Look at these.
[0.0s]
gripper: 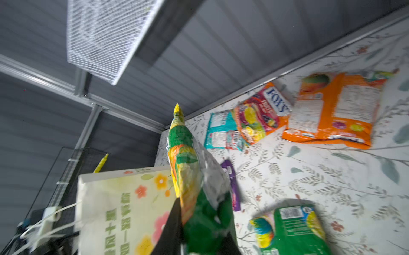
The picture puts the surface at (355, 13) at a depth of 12 in.
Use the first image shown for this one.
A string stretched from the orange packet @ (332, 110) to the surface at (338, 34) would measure 8 in.
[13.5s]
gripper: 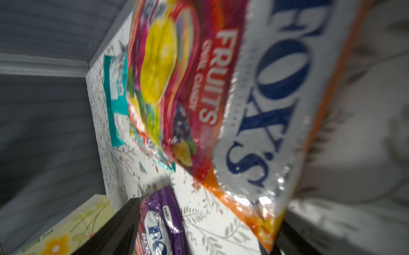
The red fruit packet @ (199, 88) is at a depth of 3 in.
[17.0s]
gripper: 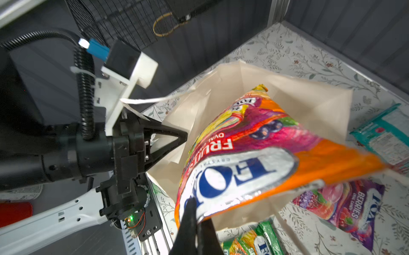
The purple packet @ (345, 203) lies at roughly 12 in from the camera.
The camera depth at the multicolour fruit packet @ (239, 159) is 3 in.
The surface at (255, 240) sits 13 in from the camera.
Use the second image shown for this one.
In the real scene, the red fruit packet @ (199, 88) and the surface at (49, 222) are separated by 32 in, point to point.
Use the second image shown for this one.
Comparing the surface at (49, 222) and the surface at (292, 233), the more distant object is the surface at (49, 222).
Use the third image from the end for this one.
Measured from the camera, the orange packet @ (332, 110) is 11 in away.
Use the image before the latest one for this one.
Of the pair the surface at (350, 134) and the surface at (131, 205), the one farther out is the surface at (131, 205).
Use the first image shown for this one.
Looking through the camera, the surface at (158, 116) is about 34 in away.
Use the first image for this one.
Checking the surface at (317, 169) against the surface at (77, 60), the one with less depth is the surface at (317, 169).
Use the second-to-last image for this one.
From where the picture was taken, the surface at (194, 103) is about 3 in away.
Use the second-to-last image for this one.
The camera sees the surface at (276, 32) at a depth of 2 in.
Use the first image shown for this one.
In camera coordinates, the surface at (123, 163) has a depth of 31 in.
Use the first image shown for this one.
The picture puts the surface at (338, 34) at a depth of 13 in.
